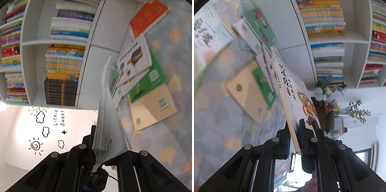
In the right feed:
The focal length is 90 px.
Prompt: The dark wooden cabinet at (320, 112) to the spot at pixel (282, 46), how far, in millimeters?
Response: Around 580 millimeters

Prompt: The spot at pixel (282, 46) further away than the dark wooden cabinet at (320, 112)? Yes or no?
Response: No

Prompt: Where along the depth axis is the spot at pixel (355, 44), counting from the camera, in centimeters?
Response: Around 48.3 centimeters

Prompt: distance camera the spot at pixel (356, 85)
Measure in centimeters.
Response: Around 65.6 centimeters

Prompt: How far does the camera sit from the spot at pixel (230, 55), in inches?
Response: Around 7.4 inches

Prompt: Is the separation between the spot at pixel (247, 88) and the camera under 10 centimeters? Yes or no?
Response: No

